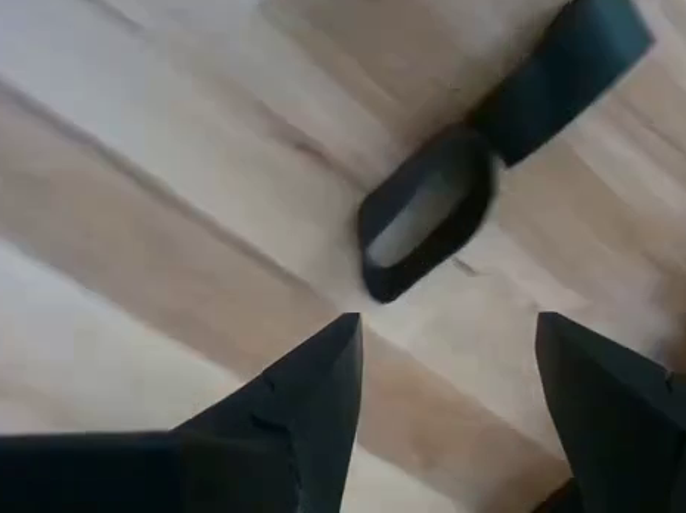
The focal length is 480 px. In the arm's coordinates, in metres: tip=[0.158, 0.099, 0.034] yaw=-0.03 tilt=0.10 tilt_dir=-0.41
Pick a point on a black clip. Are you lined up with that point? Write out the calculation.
Black clip: pixel (427, 224)
Spot straight below the gripper: (438, 261)
Gap right in the image ~ -0.002 m
Gap up in the image ~ 0.010 m
Image right, in the arm's axes = (cos(yaw), sin(yaw)) = (cos(-0.03), sin(-0.03)) = (1.000, -0.030)
Image up, in the arm's axes = (-sin(yaw), cos(yaw)) = (0.030, 1.000)
Move = gap right * image right + gap up * image up = -0.002 * (1.000, -0.030) + 0.010 * (0.030, 1.000) = (-0.002, 0.010) m
Goal = tip + move = (0.158, 0.099) + (-0.002, 0.010) = (0.156, 0.109) m
Distance to move = sqrt((-0.002)**2 + 0.010**2) = 0.010 m
Lined up (within 0.02 m)? 0.010 < 0.02, so yes
